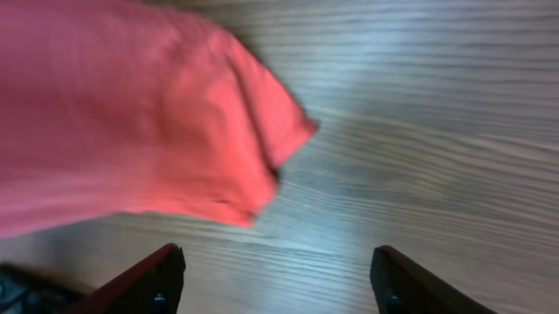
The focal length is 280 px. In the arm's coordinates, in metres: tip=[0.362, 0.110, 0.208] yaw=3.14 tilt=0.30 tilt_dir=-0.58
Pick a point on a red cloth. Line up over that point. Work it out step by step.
Red cloth: pixel (154, 125)
Spot straight below the gripper: (329, 136)
Gap right in the image ≈ -0.201 m
Gap up in the image ≈ 0.007 m
Image right, in the arm's axes = (cos(yaw), sin(yaw)) = (cos(3.14), sin(3.14)) = (-1.000, 0.002)
Image up, in the arm's axes = (-sin(yaw), cos(yaw)) = (-0.002, -1.000)
Move = gap right * image right + gap up * image up = -0.201 * (-1.000, 0.002) + 0.007 * (-0.002, -1.000) = (0.201, -0.007) m
Target = tip + move = (0.362, 0.110) + (0.201, -0.007) = (0.563, 0.103) m
Length of the move = sqrt(0.201^2 + (-0.007)^2) = 0.201 m
Lined up before moving (within 0.02 m)? 0.201 >= 0.02, so no
